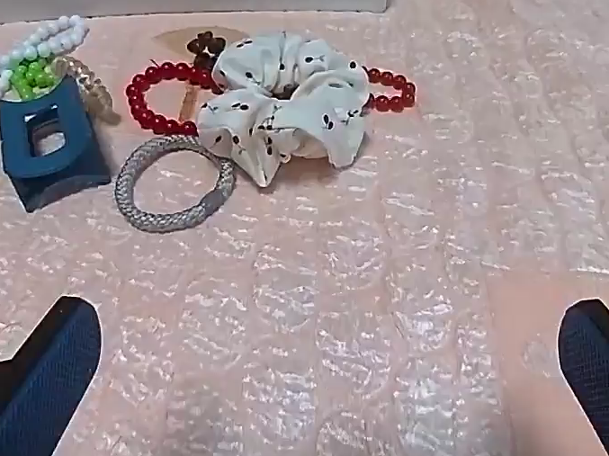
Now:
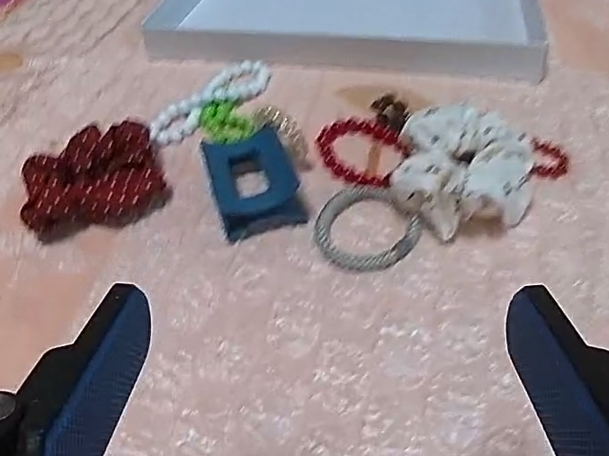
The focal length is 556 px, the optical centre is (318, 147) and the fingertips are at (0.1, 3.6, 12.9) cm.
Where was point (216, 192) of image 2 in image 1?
[5, 154]
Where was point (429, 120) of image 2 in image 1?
[240, 54]
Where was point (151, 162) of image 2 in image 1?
out of view
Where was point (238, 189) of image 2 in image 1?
[38, 151]
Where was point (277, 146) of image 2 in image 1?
[74, 97]
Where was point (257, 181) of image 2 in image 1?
[57, 139]
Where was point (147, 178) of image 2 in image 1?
out of view
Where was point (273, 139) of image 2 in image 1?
[71, 91]
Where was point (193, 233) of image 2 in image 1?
out of view
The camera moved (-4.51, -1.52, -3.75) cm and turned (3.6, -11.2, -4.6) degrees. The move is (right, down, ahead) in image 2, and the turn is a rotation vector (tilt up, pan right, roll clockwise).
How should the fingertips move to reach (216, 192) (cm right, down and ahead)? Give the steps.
In image 1: (5, 154)
Lens distortion: too large to triangulate
Estimated depth ~ 29.8 cm
Right of the camera ~ -5.6 cm
Down from the camera ~ 2.5 cm
From the fingertips = (right, down, depth) - fingertips = (-5.6, 2.5, 29.8) - (0.1, 3.6, 12.9) = (-5.7, -1.1, 16.9) cm
Between the fingers? no
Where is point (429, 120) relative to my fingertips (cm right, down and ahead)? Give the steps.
In image 1: (240, 54)
Lens distortion: small
With the camera's turn undone = (240, 54) rotated by (-3.6, 11.2, 4.6) degrees = (356, 89)
Shift in x = 356 - 429 = -73 px
Pixels from centre = 356 - 318 = 38 px
Depth = (focal length * move right - pixels from centre * move ahead) / shift = (556 * (-4.51) - 38 * (-3.75)) / (-73) = (-2507.56 - (-142.5)) / (-73) = -2365.06 / (-73) = 32.4 cm
Right of the camera = (x - centre x) * depth / focal length = (429 - 318) * 32.4 / 556 = 6.5 cm
Down from the camera = (y - centre y) * depth / focal length = (120 - 147) * 32.4 / 556 = -1.6 cm
From the fingertips = (right, down, depth) - fingertips = (6.5, -1.6, 32.4) - (0.1, 3.6, 12.9) = (6.4, -5.2, 19.5) cm
Between the fingers? no
